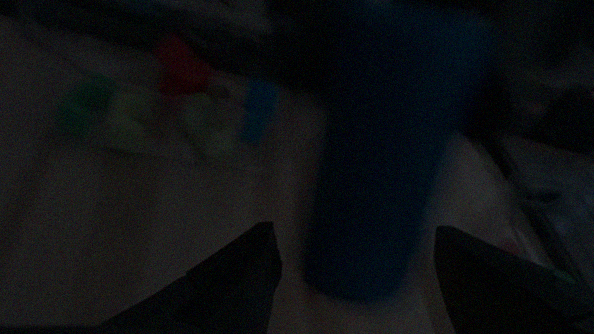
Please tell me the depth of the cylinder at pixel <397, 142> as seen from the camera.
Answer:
0.076m
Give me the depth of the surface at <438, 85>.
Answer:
0.071m
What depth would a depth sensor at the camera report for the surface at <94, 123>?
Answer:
0.395m
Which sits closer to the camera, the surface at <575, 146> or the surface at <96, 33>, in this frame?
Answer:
the surface at <96, 33>
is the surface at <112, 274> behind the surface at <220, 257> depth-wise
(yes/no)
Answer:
yes
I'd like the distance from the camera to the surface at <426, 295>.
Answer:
0.409m
